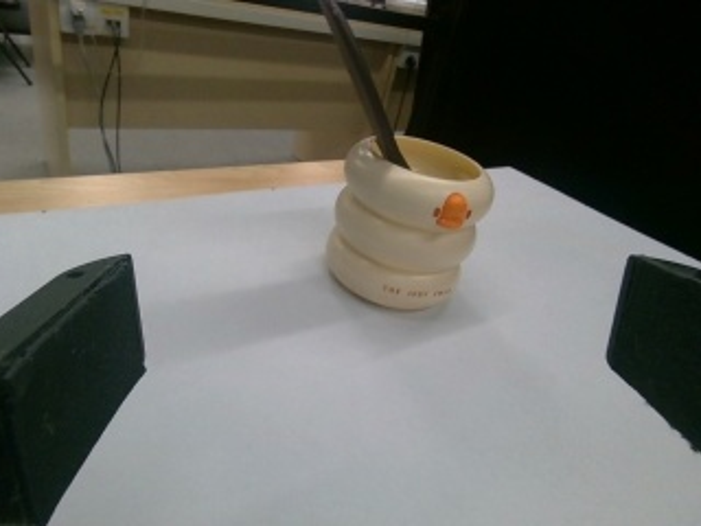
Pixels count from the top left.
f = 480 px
the cup real width (inches) = 3.7
